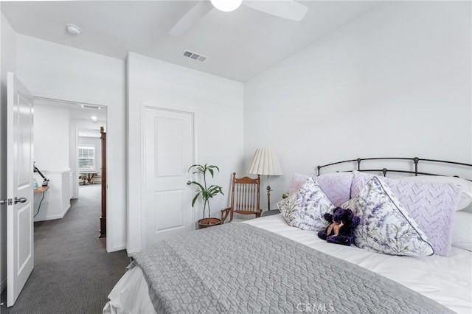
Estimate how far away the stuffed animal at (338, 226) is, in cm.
135.8
